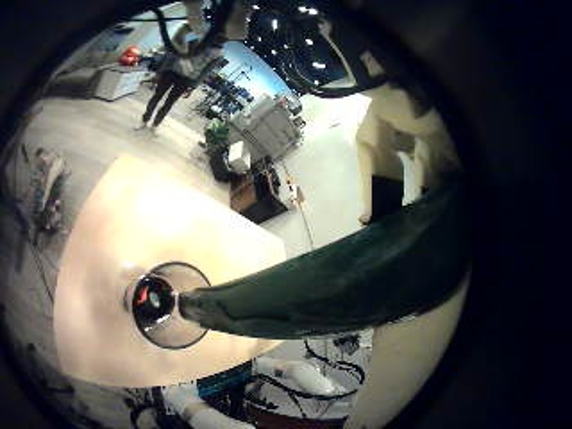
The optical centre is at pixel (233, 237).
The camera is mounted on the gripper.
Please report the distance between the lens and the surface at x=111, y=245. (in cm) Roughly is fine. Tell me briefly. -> Close to 29 cm.
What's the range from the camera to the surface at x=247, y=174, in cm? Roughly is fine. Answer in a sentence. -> I'd say 198 cm.
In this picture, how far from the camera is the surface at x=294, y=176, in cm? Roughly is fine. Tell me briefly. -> About 183 cm from the camera.
